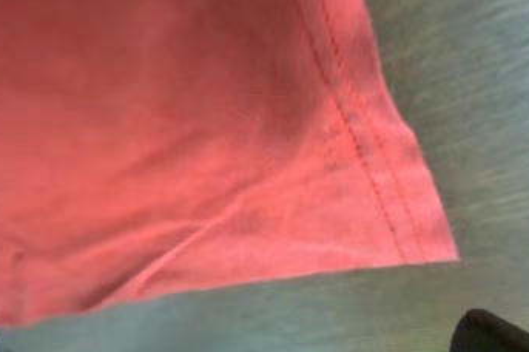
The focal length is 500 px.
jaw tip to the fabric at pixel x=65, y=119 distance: 9.2 cm.
